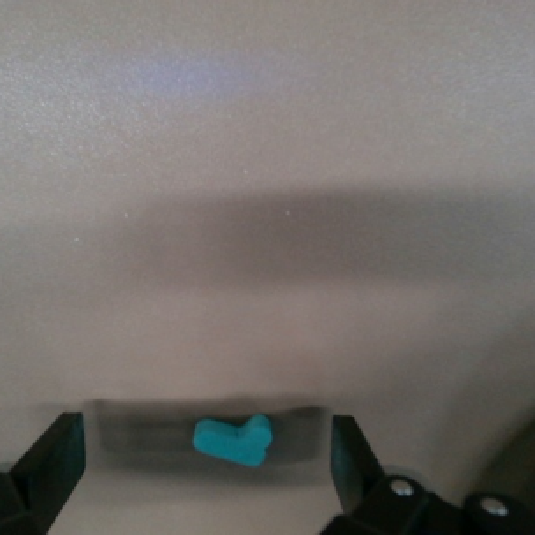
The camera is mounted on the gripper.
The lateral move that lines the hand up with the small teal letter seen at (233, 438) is 8 mm right.
